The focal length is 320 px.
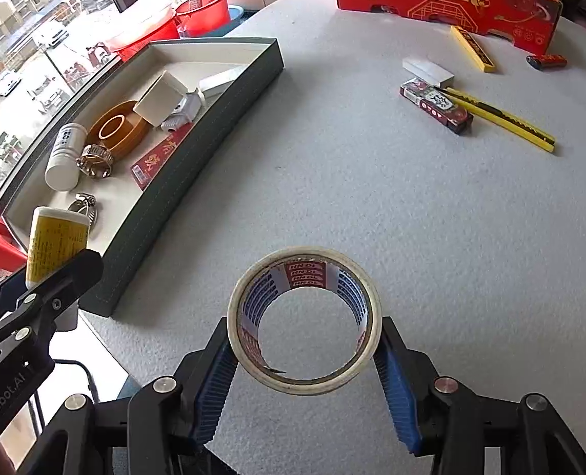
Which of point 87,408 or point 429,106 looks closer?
point 87,408

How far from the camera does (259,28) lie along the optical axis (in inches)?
13.80

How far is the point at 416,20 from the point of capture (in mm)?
315

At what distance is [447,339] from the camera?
160 millimetres

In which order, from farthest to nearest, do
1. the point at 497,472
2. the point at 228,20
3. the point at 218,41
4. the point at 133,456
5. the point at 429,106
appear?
the point at 228,20 → the point at 218,41 → the point at 429,106 → the point at 497,472 → the point at 133,456

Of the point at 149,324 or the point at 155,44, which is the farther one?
the point at 155,44

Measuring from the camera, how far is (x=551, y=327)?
0.478ft

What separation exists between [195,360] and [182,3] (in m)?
1.814

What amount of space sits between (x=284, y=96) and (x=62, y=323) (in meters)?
0.253

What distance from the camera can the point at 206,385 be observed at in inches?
3.00

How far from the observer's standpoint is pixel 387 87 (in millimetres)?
258

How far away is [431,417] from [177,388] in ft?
0.217

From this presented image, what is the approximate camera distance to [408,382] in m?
0.073

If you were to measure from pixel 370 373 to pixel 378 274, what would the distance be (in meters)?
0.060

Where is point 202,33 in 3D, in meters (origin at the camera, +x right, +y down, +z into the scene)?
(-0.450, -0.993, 1.257)

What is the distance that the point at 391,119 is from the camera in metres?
0.239

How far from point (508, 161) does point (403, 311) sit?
0.151m

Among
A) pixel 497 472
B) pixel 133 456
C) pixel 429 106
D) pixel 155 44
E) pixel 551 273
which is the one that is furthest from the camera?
pixel 155 44

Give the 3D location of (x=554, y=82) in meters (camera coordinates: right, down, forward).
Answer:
(0.298, -0.183, 0.236)

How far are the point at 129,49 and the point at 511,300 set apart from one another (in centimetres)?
146.7

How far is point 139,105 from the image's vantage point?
24.0cm

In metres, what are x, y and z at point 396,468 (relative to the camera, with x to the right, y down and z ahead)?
(0.055, 0.127, 0.133)

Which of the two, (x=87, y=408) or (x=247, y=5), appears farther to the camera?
(x=247, y=5)
